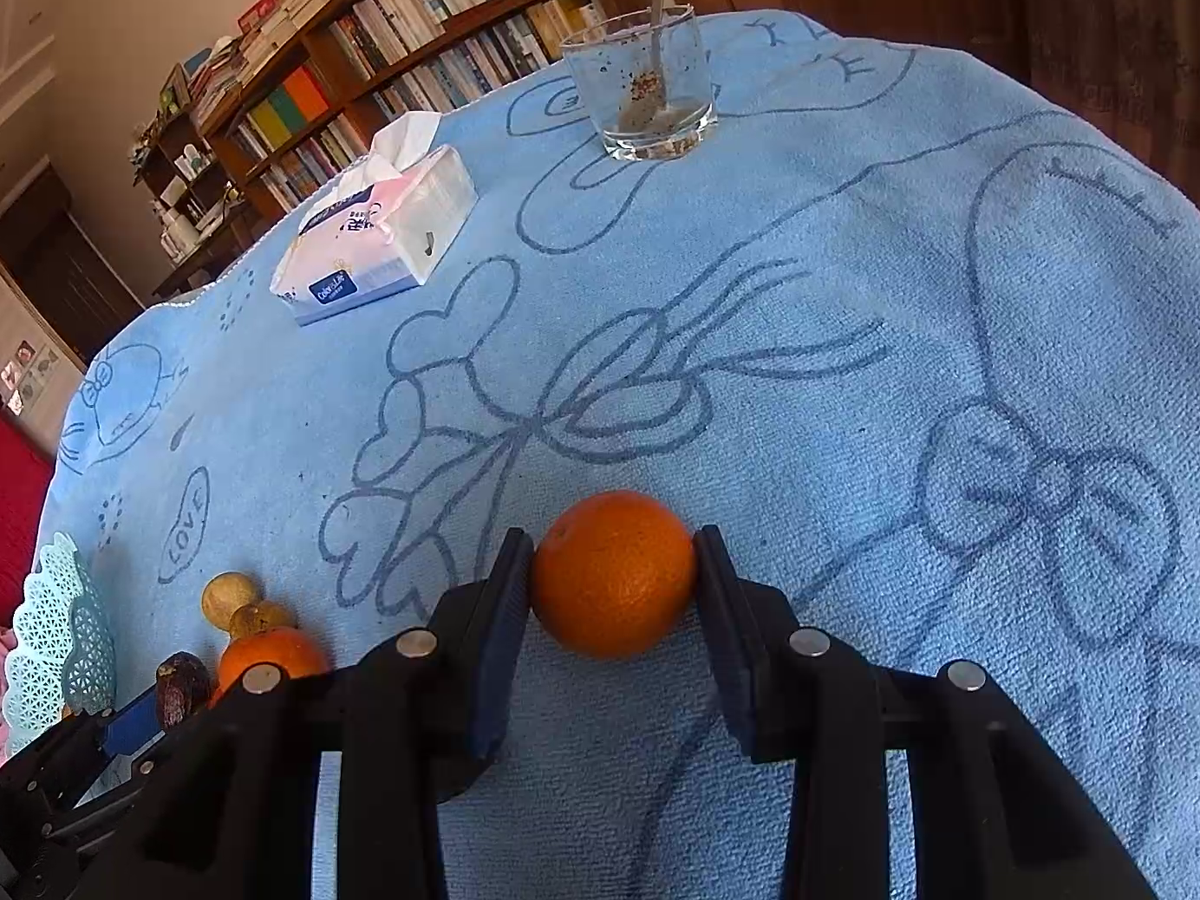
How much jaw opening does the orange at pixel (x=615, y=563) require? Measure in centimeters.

Side to side, the width of the orange at pixel (x=615, y=563) is about 3.3 centimeters.

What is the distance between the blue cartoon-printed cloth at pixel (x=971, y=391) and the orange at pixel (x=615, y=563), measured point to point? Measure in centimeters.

The segment joining the blue cartoon-printed cloth at pixel (x=971, y=391) and the orange at pixel (x=615, y=563) has a length of 10.3 centimeters.

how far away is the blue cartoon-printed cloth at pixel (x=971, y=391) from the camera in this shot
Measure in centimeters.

The camera is separated from the blue cartoon-printed cloth at pixel (x=971, y=391) by 12.0 centimeters.

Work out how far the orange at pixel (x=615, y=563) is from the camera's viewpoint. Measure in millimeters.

The orange at pixel (x=615, y=563) lies at roughly 103 millimeters from the camera.

